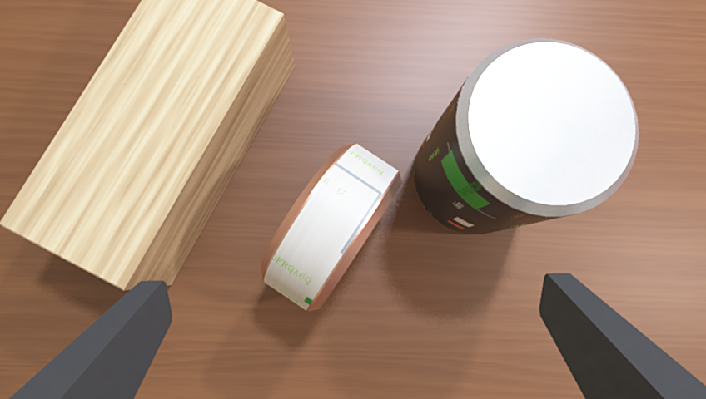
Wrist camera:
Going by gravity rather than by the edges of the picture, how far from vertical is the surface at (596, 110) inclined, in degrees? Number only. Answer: 90
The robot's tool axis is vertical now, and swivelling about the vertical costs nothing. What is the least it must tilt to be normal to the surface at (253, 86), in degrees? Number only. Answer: 90
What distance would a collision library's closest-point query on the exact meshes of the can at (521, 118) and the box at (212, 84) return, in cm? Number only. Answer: 9.5
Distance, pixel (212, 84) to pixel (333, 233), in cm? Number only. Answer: 9.9
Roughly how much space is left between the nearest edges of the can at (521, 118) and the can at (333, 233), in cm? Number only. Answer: 1.5
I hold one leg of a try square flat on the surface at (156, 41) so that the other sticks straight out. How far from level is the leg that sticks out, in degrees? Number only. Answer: 90
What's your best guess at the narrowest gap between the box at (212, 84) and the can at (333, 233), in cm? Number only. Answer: 4.9
